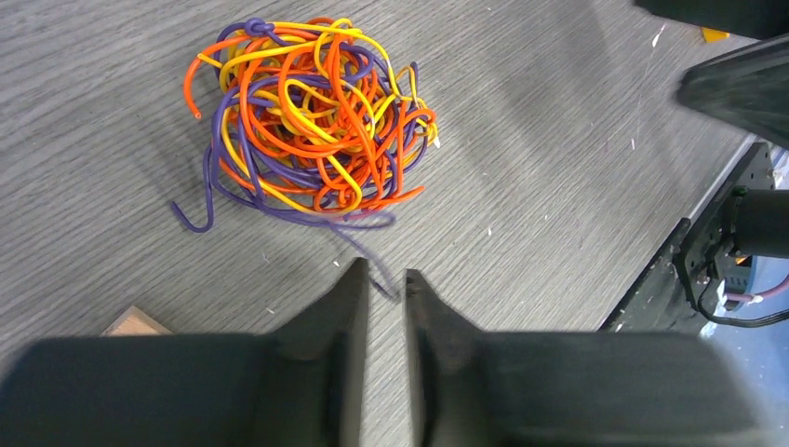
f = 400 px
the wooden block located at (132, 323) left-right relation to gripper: Left
